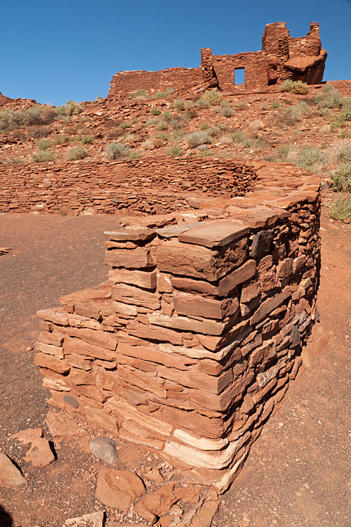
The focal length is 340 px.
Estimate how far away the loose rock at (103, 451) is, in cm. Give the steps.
Endpoints: (90, 450), (117, 451)
True size: about 24.2 cm
Size in pixels = sqrt((117 - 90)^2 + (451 - 450)^2) = 27 px
Distance = focal length * true size / size in pixels = 340 * 24.2 / 27 = 304.7 cm
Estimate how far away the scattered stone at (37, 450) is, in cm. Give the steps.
Endpoints: (23, 458), (54, 458)
True size: about 27.6 cm
Size in pixels = 54 - 23 = 31 px
Distance = focal length * true size / size in pixels = 340 * 27.6 / 31 = 302.7 cm
